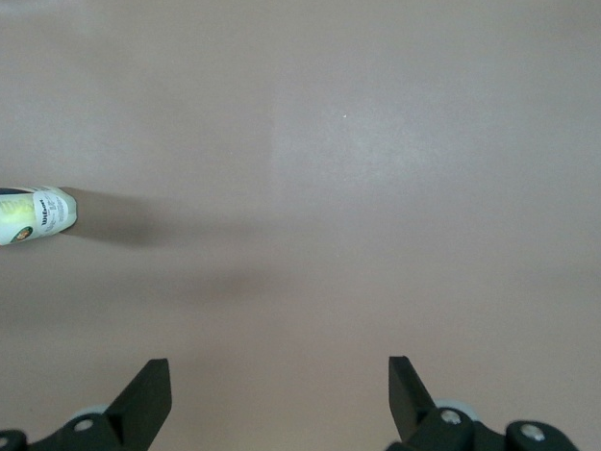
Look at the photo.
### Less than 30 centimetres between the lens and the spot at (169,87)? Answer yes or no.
no

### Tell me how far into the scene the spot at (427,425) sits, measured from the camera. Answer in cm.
approximately 10.3 centimetres

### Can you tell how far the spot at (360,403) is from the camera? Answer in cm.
approximately 62.8 centimetres

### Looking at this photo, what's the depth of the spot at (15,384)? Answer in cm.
approximately 62.2 centimetres

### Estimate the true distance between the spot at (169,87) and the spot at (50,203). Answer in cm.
approximately 23.7 centimetres

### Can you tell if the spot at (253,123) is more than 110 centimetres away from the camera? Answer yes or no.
no

